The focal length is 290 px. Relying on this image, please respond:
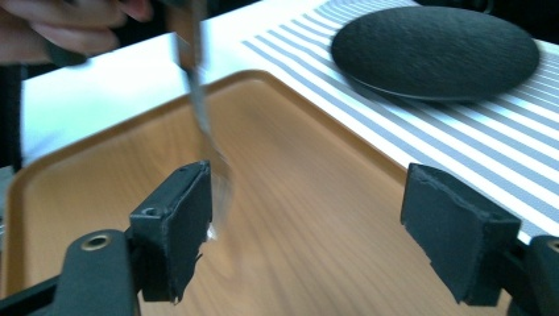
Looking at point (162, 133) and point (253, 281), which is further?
point (162, 133)

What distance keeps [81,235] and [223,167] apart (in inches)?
4.70

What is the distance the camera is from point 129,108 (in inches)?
13.21

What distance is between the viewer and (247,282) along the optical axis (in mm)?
180

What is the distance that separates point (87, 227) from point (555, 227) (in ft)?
1.087

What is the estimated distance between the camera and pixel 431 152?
9.39 inches

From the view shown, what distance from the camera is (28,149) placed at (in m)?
0.306

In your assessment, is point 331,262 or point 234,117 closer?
point 331,262

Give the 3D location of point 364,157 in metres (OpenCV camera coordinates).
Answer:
(0.070, 0.000, 0.236)

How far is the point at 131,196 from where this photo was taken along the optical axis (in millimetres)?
238

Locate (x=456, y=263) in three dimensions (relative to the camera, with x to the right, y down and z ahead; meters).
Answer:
(0.046, 0.027, 0.073)

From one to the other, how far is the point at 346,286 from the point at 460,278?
0.110 metres

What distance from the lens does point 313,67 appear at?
34.7cm

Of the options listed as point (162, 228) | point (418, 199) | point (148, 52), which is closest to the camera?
point (162, 228)

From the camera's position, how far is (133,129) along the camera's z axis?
0.973 feet

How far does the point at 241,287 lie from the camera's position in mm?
177

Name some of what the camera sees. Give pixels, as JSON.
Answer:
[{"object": "blurred tines", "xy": [215, 163]}]

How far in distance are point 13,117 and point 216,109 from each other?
211mm
